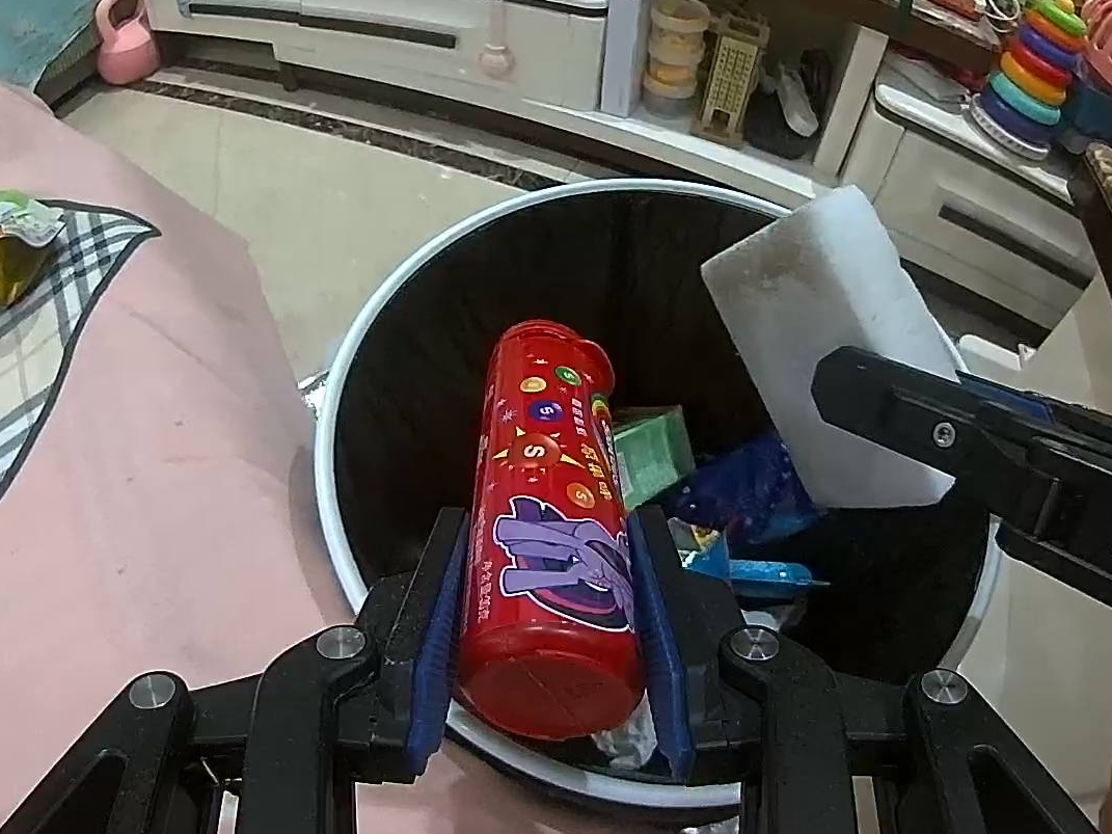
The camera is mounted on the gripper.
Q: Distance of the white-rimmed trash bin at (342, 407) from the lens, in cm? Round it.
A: That's 17 centimetres.
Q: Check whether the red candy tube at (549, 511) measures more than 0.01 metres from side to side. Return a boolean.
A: True
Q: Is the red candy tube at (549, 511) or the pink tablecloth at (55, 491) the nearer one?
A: The red candy tube is nearer the lens.
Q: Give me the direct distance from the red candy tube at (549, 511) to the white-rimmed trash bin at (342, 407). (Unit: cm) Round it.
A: Close to 9 centimetres.
